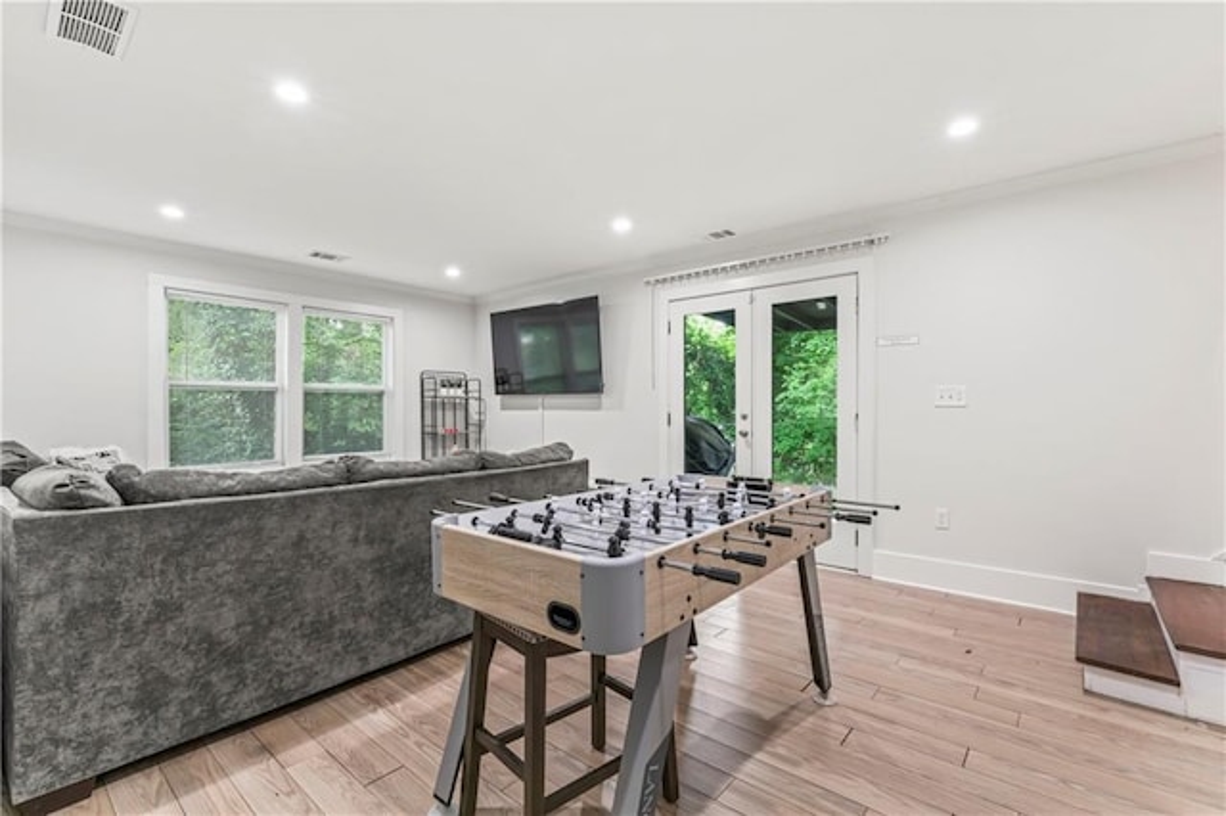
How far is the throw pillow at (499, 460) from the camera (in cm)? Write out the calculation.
Endpoints: (480, 462), (517, 460)
Physical span ≈ 18.9 cm
Span in pixels = √((517 − 480)² + (462 − 460)²) = 37 px
Focal length ≈ 540 px
Distance from the camera = focal length × physical span ÷ span in pixels = 540 × 18.9 ÷ 37 = 275.8 cm
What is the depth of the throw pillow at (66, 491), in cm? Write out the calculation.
Endpoints: (10, 491), (113, 487)
Physical span ≈ 30.9 cm
Span in pixels = √((113 − 10)² + (491 − 487)²) = 103 px
Distance from the camera = focal length × physical span ÷ span in pixels = 540 × 30.9 ÷ 103 = 162.0 cm
